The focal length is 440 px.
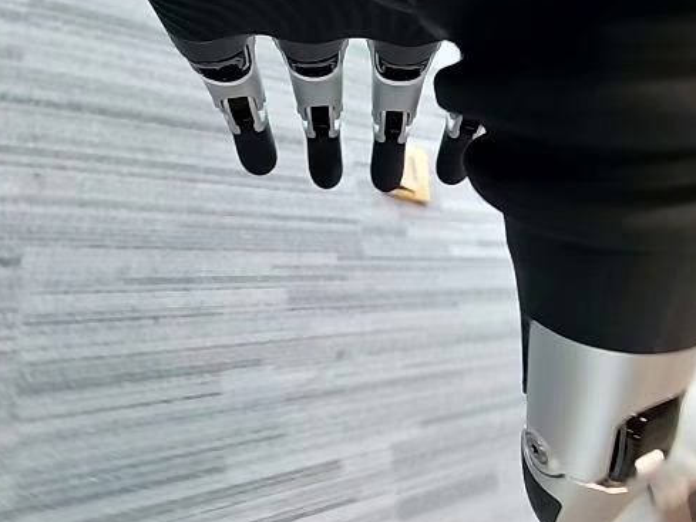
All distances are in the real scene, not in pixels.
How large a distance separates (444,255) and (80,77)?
0.632 metres

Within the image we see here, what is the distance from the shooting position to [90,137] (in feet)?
1.949

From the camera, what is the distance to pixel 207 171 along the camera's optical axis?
0.657m

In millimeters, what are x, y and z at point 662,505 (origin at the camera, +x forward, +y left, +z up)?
(922, -672, -523)

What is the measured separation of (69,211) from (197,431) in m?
0.320

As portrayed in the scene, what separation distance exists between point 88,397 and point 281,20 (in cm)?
57.1

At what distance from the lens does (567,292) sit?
0.061 metres

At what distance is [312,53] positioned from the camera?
0.416 feet

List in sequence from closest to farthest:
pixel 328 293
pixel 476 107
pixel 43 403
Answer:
pixel 476 107 < pixel 43 403 < pixel 328 293

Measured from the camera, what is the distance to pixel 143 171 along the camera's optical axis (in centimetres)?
61.6

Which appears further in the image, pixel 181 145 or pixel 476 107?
pixel 181 145

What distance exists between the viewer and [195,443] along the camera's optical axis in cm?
57.0

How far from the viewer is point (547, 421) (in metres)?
0.080

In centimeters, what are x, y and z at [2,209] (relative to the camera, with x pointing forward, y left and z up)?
(53.3, 40.4, 6.0)

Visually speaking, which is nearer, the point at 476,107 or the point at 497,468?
the point at 476,107

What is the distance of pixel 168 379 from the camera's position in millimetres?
574

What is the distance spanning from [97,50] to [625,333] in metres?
0.739

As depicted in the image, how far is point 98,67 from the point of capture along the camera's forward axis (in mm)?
618

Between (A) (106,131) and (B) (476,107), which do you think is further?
(A) (106,131)

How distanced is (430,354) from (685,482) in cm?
62.1

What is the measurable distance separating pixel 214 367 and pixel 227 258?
6.08 inches

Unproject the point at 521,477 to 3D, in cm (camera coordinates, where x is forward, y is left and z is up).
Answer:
(80.7, -32.2, -39.9)

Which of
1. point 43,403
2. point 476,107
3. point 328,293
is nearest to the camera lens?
point 476,107
